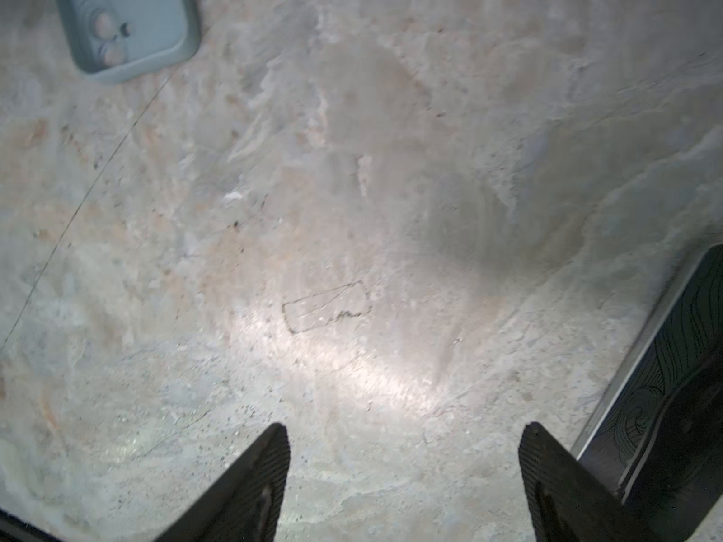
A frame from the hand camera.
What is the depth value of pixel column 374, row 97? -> approximately 0.164 m
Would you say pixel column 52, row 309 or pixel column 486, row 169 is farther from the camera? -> pixel column 52, row 309
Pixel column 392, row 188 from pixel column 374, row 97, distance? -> approximately 0.046 m
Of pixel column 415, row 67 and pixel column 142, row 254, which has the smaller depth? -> pixel column 415, row 67
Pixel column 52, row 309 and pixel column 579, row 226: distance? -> approximately 0.339 m
